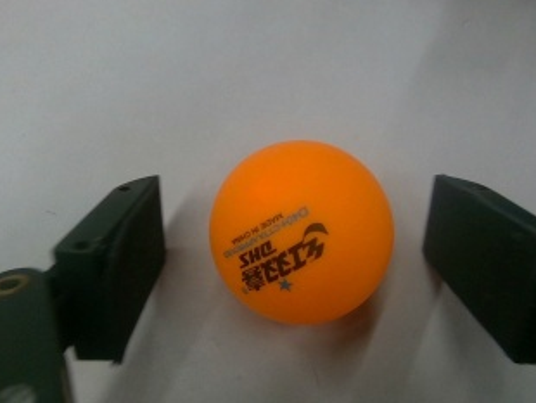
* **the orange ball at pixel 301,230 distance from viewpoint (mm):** 64
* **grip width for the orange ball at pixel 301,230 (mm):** 36
